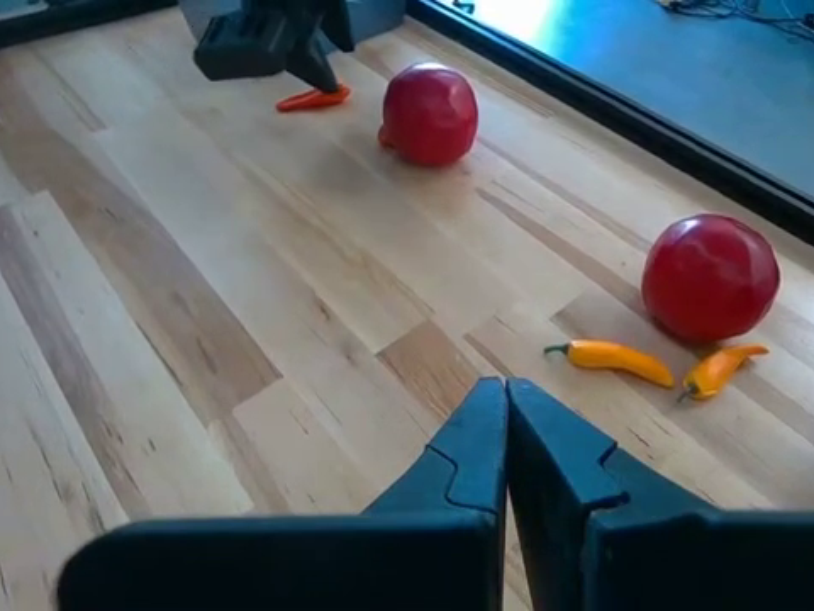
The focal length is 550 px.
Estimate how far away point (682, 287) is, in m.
0.286
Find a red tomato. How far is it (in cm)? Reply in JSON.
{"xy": [713, 269], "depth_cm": 27.6}
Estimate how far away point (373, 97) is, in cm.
45.7
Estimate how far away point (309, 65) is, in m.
0.380
